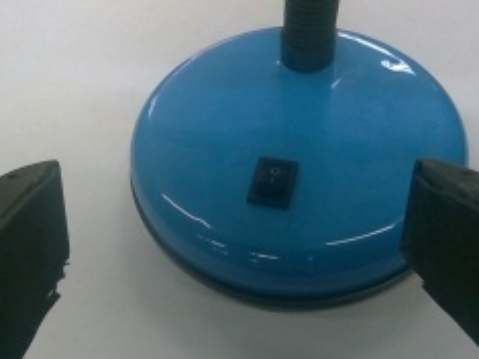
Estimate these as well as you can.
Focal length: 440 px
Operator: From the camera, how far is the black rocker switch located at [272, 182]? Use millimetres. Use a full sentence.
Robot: In this image, the depth of the black rocker switch located at [272, 182] is roughly 164 mm.
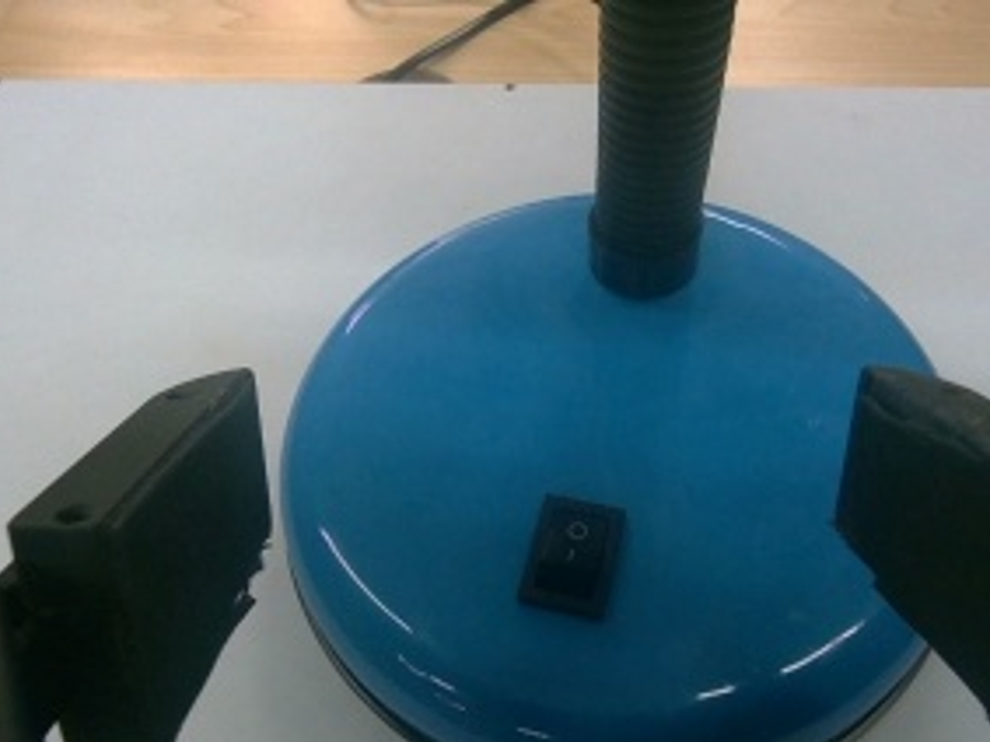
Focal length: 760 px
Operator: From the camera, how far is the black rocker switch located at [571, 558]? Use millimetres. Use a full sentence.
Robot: In this image, the depth of the black rocker switch located at [571, 558] is roughly 134 mm.
